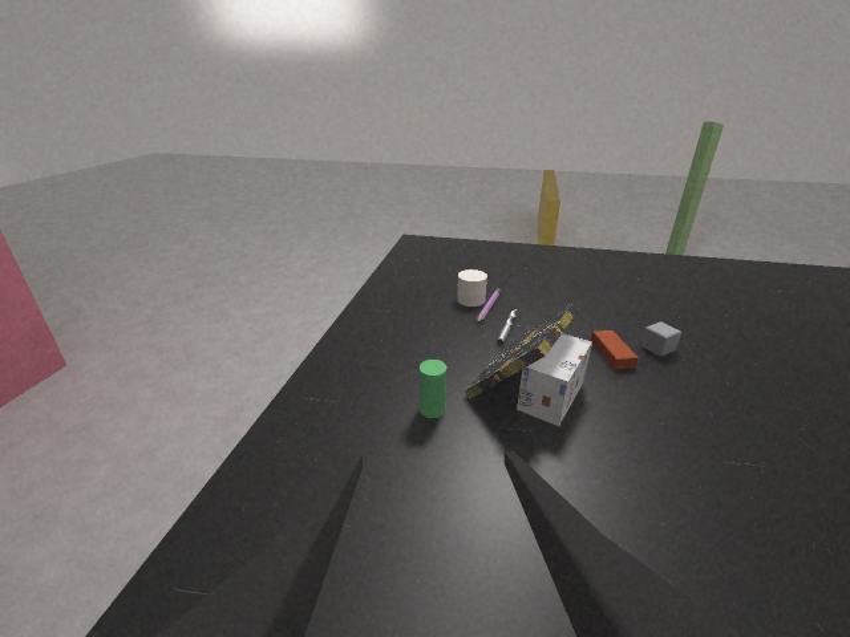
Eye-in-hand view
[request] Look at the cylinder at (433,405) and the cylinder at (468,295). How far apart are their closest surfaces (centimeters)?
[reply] 18.3 cm
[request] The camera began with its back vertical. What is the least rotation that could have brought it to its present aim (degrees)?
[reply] 30°
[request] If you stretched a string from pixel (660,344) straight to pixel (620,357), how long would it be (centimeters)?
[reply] 5.3 cm
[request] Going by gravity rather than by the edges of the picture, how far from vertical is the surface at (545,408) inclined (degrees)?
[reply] 0°
